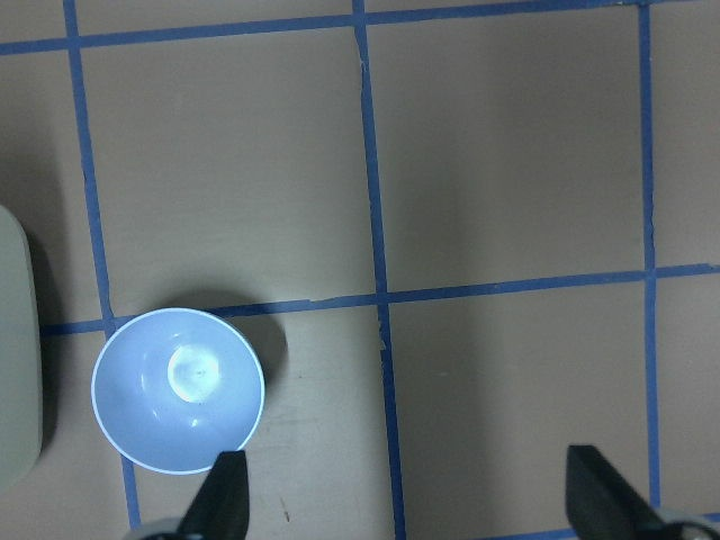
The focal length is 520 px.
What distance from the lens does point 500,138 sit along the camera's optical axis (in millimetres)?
456

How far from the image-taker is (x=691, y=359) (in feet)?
1.557

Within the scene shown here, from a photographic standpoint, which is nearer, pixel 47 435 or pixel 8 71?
pixel 8 71

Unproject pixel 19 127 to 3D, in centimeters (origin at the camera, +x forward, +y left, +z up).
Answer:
(44.6, 29.5, 12.4)

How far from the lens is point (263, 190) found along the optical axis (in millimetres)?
456

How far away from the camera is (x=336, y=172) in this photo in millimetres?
455

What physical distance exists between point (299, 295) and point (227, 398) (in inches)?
4.48

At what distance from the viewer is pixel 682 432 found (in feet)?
1.578

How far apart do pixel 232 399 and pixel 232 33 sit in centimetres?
31.9

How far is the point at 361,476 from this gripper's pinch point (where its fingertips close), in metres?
0.345

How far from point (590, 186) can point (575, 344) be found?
0.142 m

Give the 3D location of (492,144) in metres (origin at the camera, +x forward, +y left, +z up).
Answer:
(0.456, -0.113, 0.112)

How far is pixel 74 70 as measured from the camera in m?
0.443

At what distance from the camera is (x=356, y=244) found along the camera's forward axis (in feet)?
1.513

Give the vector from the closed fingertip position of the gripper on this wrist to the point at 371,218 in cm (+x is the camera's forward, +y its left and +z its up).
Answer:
(29.9, 0.5, 10.4)

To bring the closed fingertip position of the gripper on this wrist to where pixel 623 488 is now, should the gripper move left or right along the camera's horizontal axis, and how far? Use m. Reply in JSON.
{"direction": "right", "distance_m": 0.047}

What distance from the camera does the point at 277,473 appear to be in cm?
48.0

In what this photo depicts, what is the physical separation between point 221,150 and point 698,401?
48.7 cm

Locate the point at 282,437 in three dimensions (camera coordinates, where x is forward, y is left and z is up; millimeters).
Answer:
(477, 73, -151)

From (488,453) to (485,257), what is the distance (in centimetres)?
18.1

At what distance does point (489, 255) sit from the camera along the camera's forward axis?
1.523ft

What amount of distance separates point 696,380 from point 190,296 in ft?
1.529

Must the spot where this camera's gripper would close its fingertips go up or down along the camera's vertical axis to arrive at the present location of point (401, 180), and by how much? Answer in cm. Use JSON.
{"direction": "up", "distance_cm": 13.8}

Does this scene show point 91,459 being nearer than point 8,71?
No

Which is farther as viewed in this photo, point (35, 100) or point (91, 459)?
point (91, 459)
